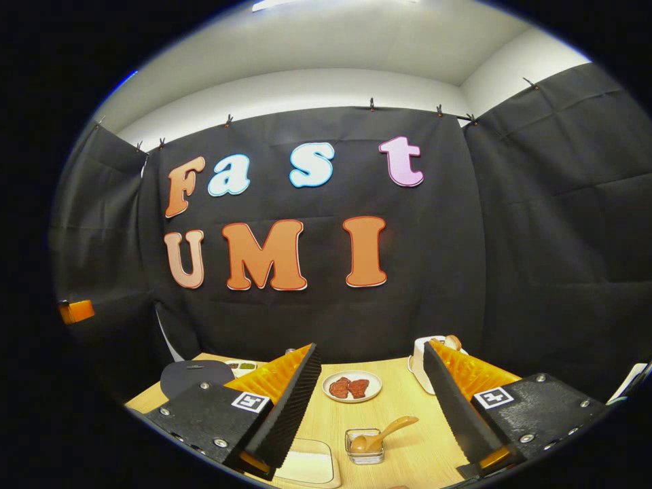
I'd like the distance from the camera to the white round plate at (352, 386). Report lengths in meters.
0.575 m
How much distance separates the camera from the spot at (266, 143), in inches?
35.8 in
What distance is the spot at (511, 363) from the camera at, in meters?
0.501 m
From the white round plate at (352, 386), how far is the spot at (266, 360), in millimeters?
478 mm
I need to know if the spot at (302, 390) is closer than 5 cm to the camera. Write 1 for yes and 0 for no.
0
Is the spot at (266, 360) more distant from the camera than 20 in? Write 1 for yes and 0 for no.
1
